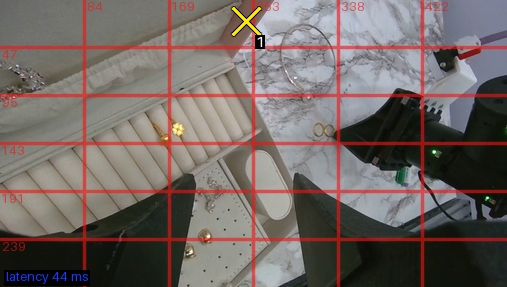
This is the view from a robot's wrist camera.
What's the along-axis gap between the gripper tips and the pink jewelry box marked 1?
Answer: 107mm
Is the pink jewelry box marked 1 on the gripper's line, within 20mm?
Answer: no
